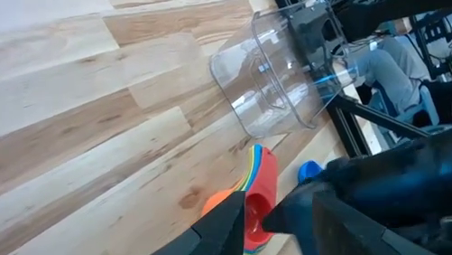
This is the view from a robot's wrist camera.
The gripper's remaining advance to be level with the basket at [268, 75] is 289 millimeters.
